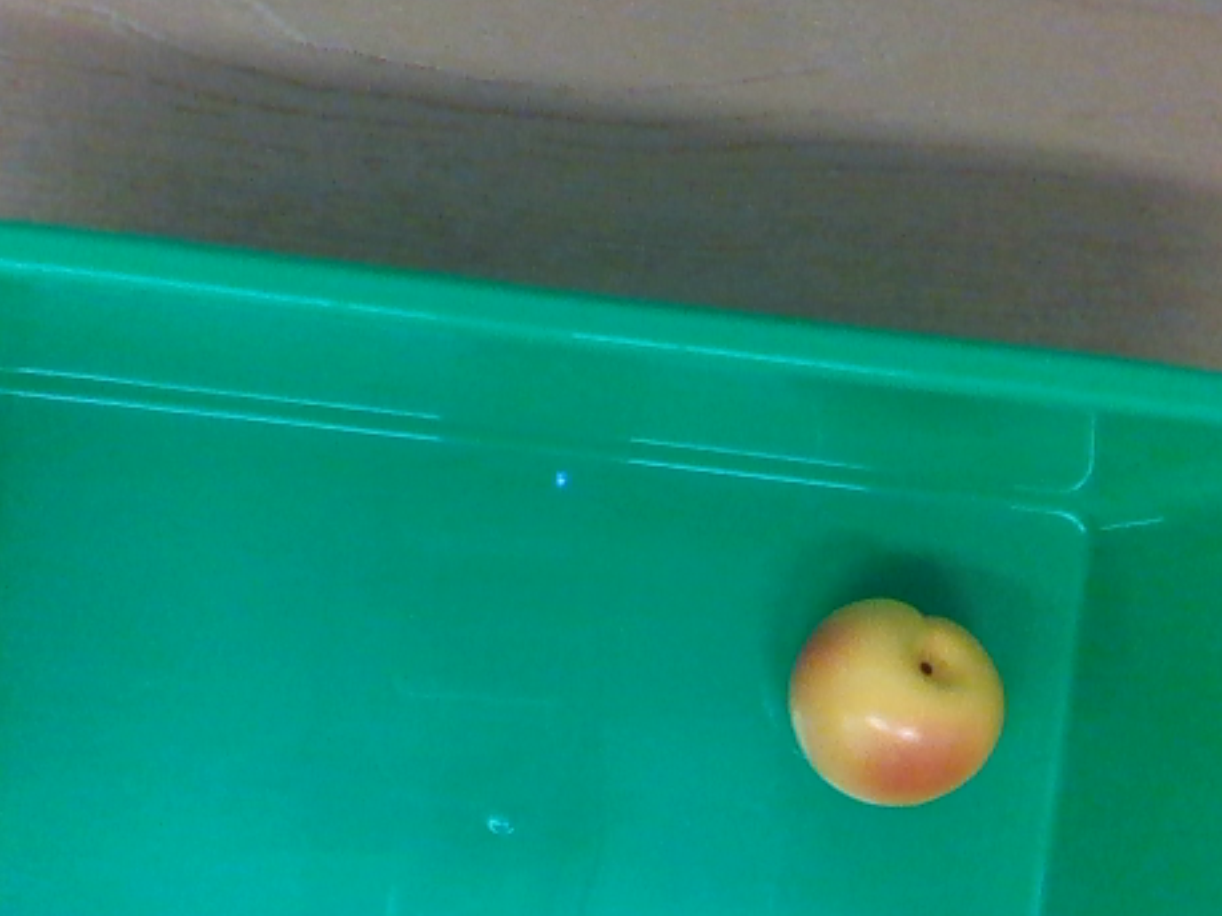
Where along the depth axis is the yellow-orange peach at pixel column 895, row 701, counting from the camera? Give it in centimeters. about 45.4 centimeters
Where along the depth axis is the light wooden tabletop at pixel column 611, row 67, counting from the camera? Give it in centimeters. about 48.9 centimeters
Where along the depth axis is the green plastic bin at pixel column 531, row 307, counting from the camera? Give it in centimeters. about 36.6 centimeters
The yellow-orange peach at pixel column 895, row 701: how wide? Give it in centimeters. about 6.0 centimeters
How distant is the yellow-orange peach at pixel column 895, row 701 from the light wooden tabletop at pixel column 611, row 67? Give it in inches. about 8.2 inches
